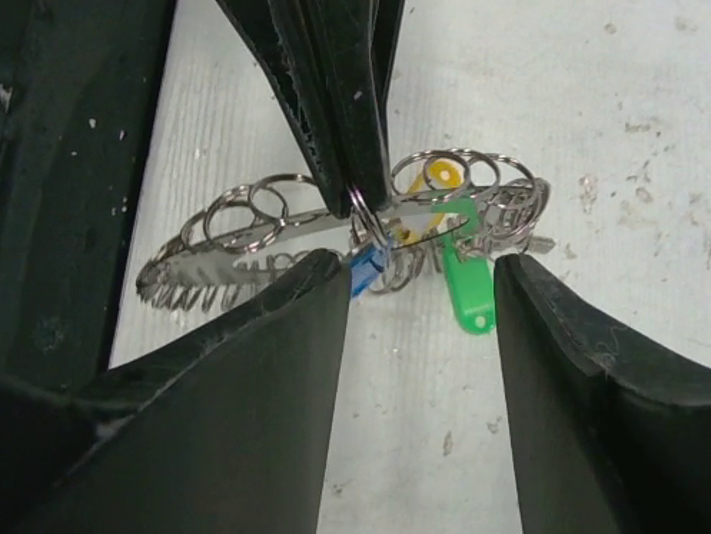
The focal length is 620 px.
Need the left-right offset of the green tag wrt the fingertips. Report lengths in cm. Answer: 2 cm right.
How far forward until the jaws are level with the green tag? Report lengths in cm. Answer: Roughly 8 cm.
